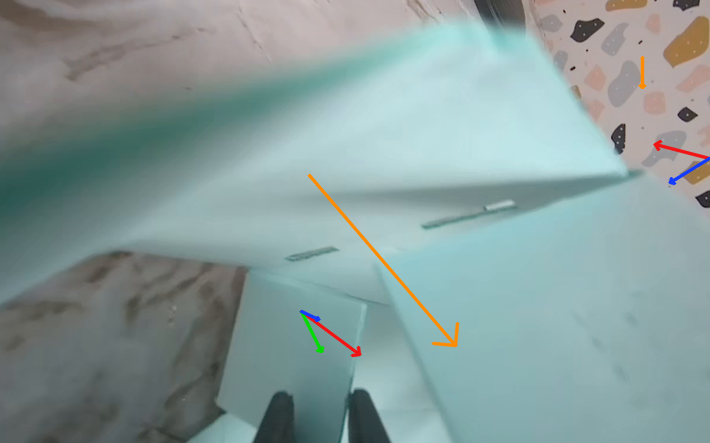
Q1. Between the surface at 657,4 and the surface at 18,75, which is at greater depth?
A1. surface at 657,4

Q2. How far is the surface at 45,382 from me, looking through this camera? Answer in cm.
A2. 9.0

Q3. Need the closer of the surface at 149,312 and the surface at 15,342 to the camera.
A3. surface at 15,342

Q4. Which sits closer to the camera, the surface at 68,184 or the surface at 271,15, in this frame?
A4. surface at 68,184

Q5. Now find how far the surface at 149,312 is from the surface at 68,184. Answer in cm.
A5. 3.9

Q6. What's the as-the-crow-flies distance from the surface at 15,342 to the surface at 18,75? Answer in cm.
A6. 6.2

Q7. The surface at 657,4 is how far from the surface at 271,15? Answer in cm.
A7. 66.4

